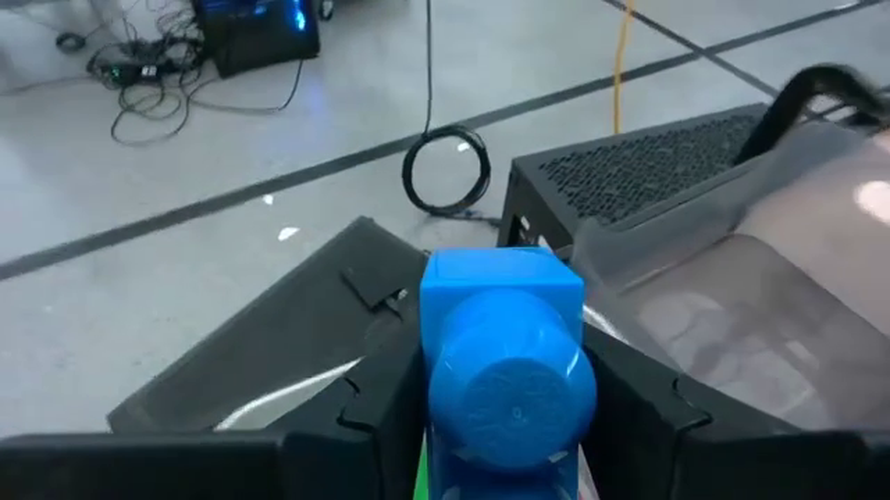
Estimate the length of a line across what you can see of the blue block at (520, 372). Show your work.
Actual size ~ 2.8 cm
Endpoints: (429, 378), (590, 369)
Apparent size = sqrt((590 - 429)**2 + (378 - 369)**2) = 161 px
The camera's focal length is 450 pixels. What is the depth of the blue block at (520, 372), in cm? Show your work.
Depth = focal length * actual size / apparent size = 450 * 2.8 / 161 = 7.8 cm
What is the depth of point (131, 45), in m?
2.025
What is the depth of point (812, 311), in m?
0.257
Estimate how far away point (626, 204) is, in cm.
69.4
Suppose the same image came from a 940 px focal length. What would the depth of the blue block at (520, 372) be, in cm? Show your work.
Depth = focal length * actual size / apparent size = 940 * 2.8 / 161 = 16.3 cm
